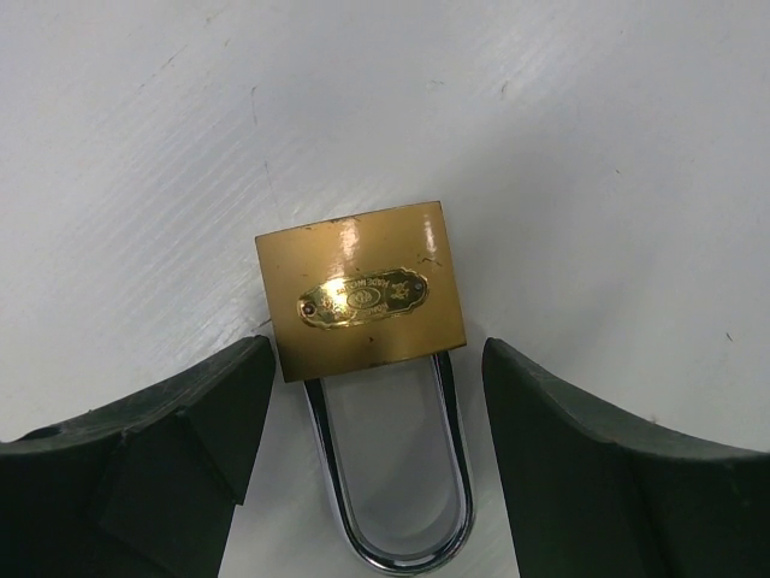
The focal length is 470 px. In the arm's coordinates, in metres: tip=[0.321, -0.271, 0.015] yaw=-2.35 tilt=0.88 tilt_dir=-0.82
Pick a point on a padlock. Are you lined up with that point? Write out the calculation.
Padlock: at (362, 288)
Where the gripper would land if lowered straight down: (375, 344)
Error right in the picture ≈ -0.003 m
Error up in the picture ≈ 0.018 m
Picture right, in the arm's axes = (cos(yaw), sin(yaw)) = (cos(-2.35), sin(-2.35)) = (-0.703, -0.711)
Picture up, in the arm's axes = (-sin(yaw), cos(yaw)) = (0.711, -0.703)
Move = error right * picture right + error up * picture up = -0.003 * (-0.703, -0.711) + 0.018 * (0.711, -0.703) = (0.015, -0.011) m
Goal = tip + move = (0.321, -0.271) + (0.015, -0.011) = (0.336, -0.282) m
Distance to move = sqrt(0.015^2 + (-0.011)^2) = 0.019 m
Lined up (within 0.02 m)? 0.019 < 0.02, so yes
